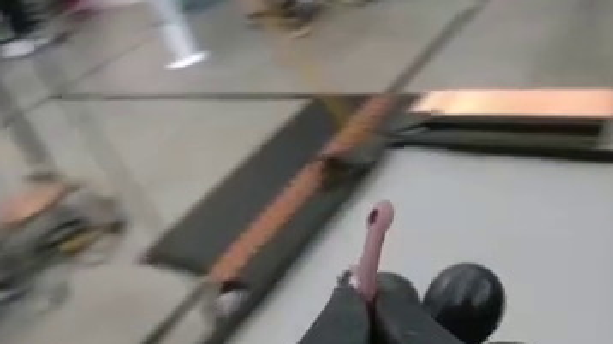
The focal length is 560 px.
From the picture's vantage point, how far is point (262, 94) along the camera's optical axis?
356.4 cm

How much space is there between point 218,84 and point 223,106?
19.17 inches

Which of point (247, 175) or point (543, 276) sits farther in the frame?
point (247, 175)

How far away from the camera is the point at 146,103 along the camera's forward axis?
4.136 meters

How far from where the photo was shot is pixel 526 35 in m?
3.061

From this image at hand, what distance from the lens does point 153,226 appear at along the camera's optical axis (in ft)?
8.505

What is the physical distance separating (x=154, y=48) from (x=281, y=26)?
1.342 meters

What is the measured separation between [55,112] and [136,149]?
1475 mm

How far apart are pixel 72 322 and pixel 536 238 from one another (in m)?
2.052

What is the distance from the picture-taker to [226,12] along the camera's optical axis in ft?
19.051

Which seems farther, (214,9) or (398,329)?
(214,9)

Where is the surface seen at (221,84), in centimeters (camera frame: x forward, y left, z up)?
(400.2, 59.5, 60.9)

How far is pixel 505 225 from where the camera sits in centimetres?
57.8

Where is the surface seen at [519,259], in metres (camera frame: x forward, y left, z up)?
(0.530, -0.209, -0.086)

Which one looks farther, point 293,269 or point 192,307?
point 192,307

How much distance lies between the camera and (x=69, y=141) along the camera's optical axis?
3.938m

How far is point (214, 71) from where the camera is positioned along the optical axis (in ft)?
14.160

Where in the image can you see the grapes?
[468,303]
